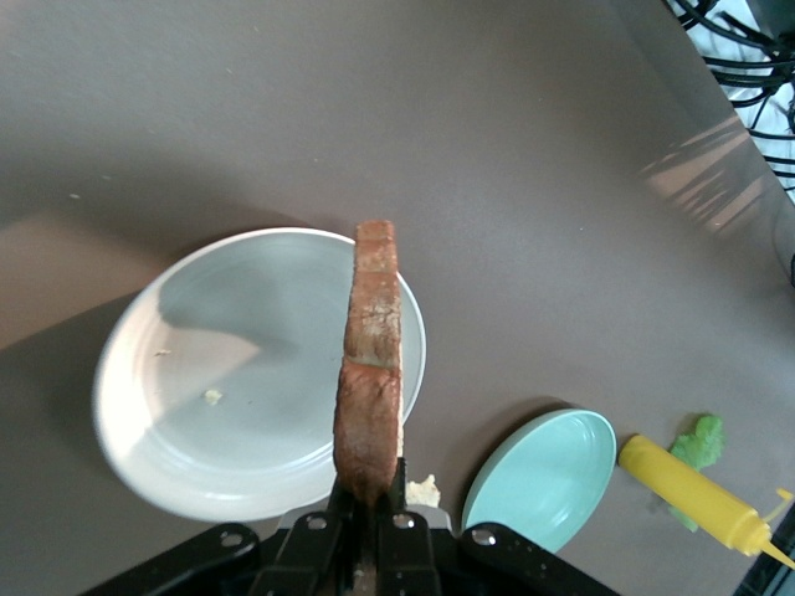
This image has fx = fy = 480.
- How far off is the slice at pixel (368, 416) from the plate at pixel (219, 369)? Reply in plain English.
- Around 19.7 cm.
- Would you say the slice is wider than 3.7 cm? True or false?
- False.
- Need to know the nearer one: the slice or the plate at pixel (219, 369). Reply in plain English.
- Going with the slice.
